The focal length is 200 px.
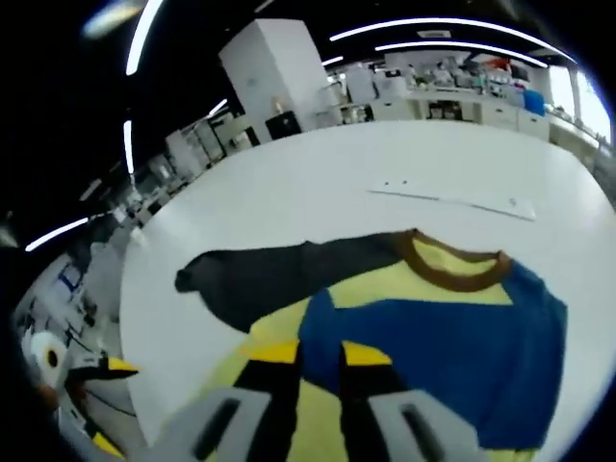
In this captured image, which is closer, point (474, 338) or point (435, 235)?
point (474, 338)

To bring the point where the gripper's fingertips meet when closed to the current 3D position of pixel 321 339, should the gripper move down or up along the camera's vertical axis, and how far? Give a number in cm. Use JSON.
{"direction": "down", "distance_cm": 2.5}

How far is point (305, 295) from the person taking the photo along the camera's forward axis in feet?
0.737

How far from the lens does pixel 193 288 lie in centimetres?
30.2

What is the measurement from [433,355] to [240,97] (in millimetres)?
3603

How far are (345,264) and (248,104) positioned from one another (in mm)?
3318

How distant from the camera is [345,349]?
100mm

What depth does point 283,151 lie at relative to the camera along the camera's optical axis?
2.602 ft

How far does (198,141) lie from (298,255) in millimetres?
5831

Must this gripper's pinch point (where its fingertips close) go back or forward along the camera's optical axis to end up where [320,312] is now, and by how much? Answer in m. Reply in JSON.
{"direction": "forward", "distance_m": 0.062}

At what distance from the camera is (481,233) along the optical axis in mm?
197

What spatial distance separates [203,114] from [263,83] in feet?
10.549

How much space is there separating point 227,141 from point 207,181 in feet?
15.490

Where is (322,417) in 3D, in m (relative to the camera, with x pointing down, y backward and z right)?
(0.133, -0.116, 0.005)

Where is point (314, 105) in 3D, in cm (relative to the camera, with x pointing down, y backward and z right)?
(-198.8, -233.6, -3.2)

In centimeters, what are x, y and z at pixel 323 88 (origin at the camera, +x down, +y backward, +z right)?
(-198.8, -195.5, 9.1)

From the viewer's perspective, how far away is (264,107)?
236.6cm

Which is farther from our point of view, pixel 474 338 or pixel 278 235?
pixel 278 235

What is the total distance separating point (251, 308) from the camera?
0.754 ft

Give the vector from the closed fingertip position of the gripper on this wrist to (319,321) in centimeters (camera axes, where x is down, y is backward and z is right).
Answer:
(1.4, -5.2, -0.9)

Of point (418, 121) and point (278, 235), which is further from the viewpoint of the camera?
point (418, 121)

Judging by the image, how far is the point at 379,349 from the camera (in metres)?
0.149

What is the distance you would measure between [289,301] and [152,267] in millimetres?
536

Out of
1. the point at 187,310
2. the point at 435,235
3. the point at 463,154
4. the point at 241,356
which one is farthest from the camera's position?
the point at 463,154

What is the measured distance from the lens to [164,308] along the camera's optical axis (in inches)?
11.85

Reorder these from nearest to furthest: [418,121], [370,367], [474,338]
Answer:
[370,367]
[474,338]
[418,121]

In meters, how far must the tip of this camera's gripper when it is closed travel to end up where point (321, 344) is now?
0.041
